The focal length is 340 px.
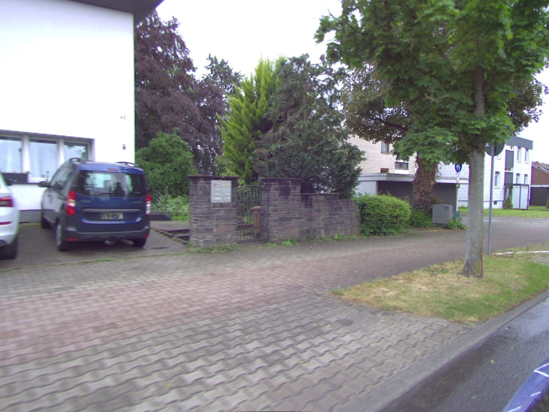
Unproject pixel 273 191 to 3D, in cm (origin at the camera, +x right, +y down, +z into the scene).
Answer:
(-2, -36, 899)

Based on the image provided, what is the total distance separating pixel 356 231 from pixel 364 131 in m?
10.2

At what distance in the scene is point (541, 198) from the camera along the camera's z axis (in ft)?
126

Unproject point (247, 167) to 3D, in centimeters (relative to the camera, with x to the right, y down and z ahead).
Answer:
(-112, -157, 1433)

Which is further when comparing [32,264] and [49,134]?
[49,134]

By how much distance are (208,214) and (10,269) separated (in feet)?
11.9

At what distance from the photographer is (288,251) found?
7890 mm

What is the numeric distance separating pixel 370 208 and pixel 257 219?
4.61 metres

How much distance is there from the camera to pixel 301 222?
968 cm

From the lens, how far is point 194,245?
776 centimetres

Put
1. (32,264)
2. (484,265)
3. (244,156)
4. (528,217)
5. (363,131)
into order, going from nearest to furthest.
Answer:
(32,264) → (484,265) → (244,156) → (363,131) → (528,217)

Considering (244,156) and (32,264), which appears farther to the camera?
(244,156)

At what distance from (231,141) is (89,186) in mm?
6918

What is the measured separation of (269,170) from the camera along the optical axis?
12.8 meters

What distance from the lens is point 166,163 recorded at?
52.4 feet

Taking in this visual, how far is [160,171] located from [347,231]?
30.0 feet

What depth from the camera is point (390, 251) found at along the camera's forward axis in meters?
8.61

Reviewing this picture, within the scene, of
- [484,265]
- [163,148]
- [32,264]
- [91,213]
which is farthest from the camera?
[163,148]

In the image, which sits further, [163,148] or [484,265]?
[163,148]

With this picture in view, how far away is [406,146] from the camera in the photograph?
5.42 metres

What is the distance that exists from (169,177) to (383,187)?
40.0 feet

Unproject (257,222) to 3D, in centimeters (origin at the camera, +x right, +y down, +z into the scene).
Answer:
(-46, 43, 907)

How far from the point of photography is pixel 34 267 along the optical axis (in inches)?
216
